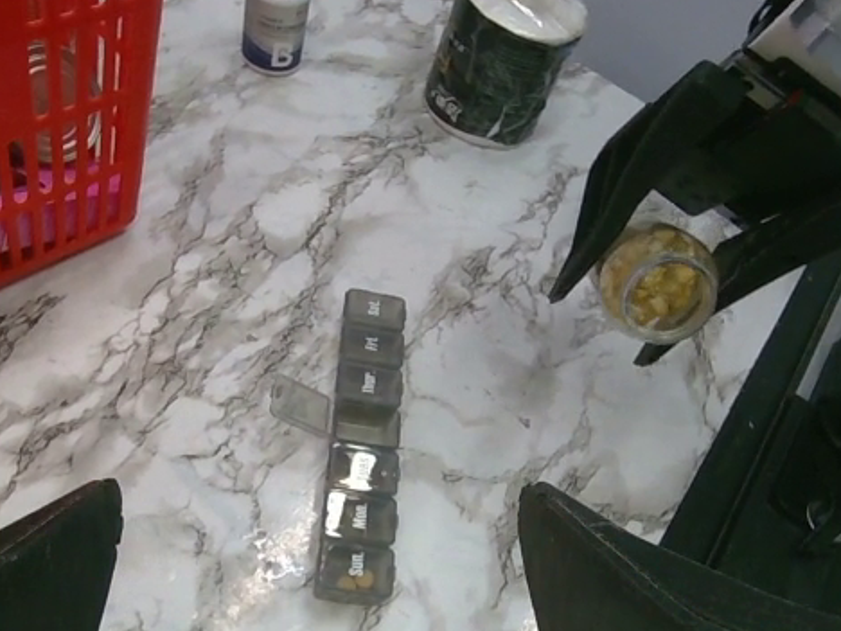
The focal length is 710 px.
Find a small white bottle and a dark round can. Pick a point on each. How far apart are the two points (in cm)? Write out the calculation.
Small white bottle: at (277, 0), depth: about 53.4 cm
Dark round can: at (513, 31), depth: about 50.8 cm
Difference across the image: about 17.8 cm
Depth difference = 53.4 - 50.8 = 2.6 cm
Straight-line distance = sqrt(difference across the image^2 + depth difference^2) = sqrt(17.8^2 + 2.6^2) = 18.0 cm
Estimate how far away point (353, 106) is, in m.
0.587
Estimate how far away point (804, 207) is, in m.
0.295
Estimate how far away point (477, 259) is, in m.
0.523
